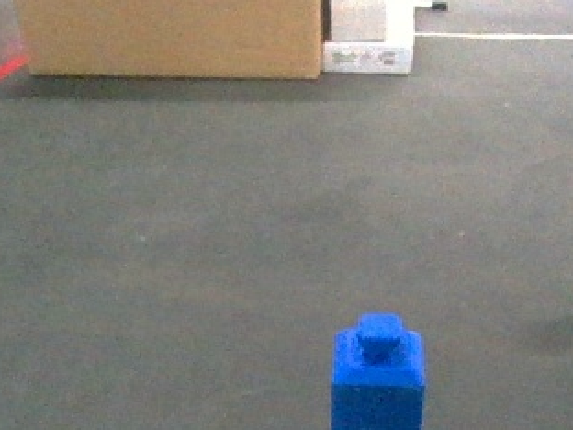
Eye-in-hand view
Q: Is the point at (122, 324) in front of the point at (403, 135), as seen from the camera?
A: Yes.
Q: Is the point at (401, 100) in front of the point at (362, 250), as seen from the camera?
A: No.
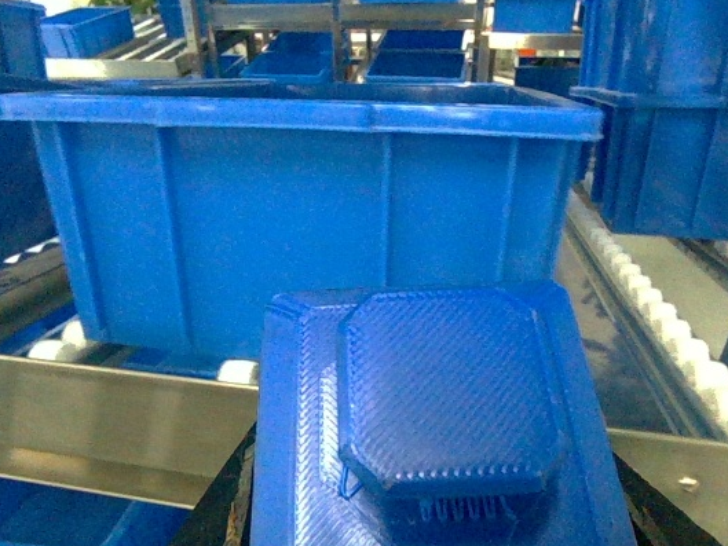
Q: Is the point at (430, 479) in front of the point at (70, 150), as seen from the camera?
A: Yes.
Q: Is the point at (552, 530) in front of the point at (236, 301), as seen from the camera?
A: Yes.
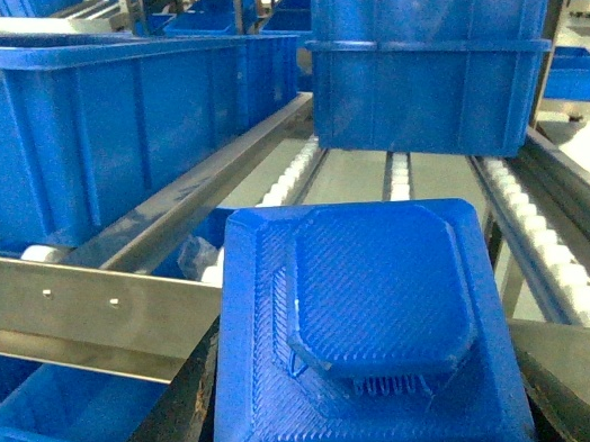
Q: Is the point at (543, 170) in front of the point at (14, 264), as seen from the camera?
A: No.
Q: Is the point at (529, 134) in front of the point at (426, 336), as seen from the camera?
A: No.
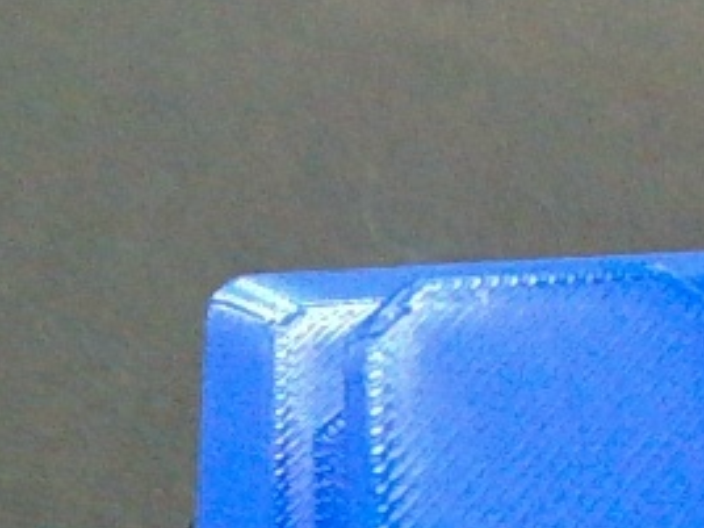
Q: Is the point at (224, 250) in front of the point at (1, 30), as seen from the camera?
A: Yes.
Q: Is the point at (11, 337) in front of the point at (17, 521), as seen from the camera?
A: No.
